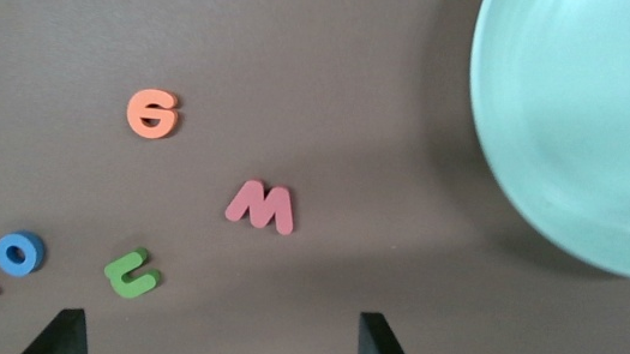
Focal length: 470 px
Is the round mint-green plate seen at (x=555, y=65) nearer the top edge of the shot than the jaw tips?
yes

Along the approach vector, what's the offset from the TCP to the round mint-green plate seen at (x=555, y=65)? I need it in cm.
about 6.3 centimetres

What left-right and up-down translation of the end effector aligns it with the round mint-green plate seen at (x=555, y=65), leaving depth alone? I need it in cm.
15.2 centimetres to the right, 9.5 centimetres up

